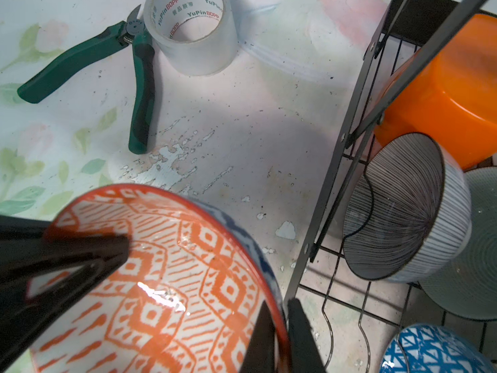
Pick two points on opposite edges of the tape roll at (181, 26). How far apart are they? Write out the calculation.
Real size ≈ 8.8 cm
Edge pixels: (150, 33), (232, 15)
Apparent size = √((232 - 150)² + (33 - 15)²) = 84 px
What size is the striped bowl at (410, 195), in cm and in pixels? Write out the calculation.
Real size ≈ 10.6 cm
Edge pixels: (407, 134), (407, 282)
Apparent size = 282 - 134 = 148 px
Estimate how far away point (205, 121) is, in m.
0.267
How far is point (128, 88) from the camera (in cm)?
27.5
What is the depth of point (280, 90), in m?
0.275
